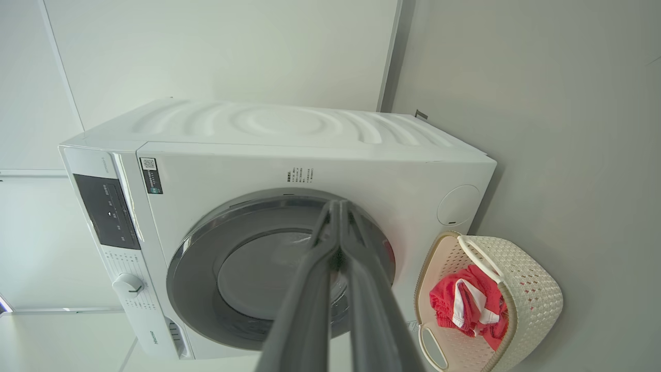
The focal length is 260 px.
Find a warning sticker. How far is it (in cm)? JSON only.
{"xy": [301, 174], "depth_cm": 44.3}
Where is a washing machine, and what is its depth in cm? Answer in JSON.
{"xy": [207, 179], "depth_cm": 41.2}
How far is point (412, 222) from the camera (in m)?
0.526
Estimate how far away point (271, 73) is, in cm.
88.0
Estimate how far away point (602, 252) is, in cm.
36.4
